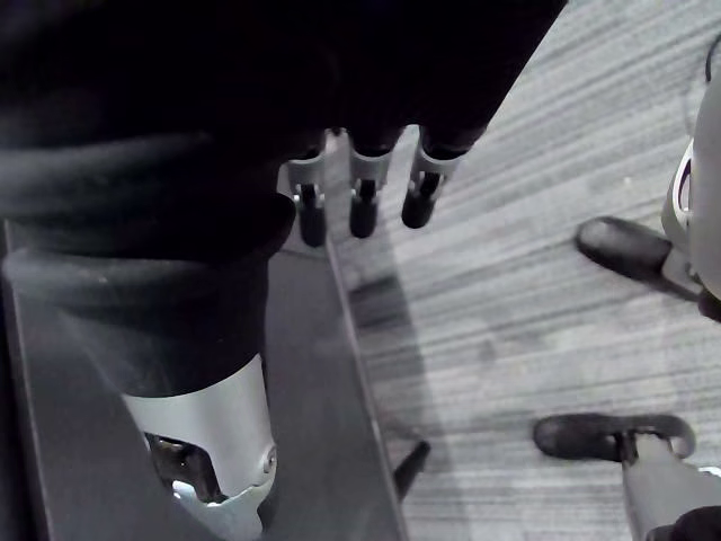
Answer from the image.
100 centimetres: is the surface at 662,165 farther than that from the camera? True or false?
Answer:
false
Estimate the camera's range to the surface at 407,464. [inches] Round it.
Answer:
23
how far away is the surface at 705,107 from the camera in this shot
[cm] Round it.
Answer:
17
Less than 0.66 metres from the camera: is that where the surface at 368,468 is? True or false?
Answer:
true
